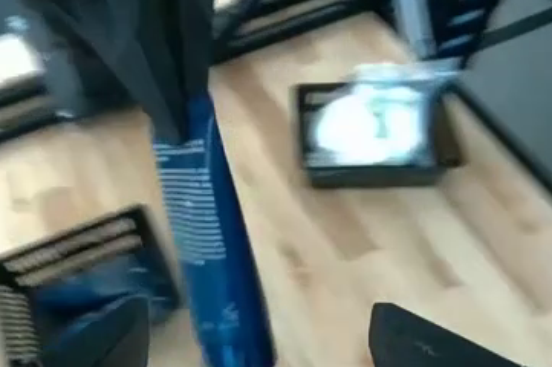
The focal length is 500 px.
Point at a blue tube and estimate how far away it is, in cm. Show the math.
Pixel: (216, 257)
Endpoints: (177, 251), (247, 234)
Size in the image = sqrt((247 - 177)^2 + (251 - 234)^2) = 72 px
Real size ≈ 2.6 cm
Depth = focal length * real size / size in the image = 500 * 2.6 / 72 = 18.1 cm
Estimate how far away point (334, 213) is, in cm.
51.1
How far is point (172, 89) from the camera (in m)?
0.164
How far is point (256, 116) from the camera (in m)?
0.581
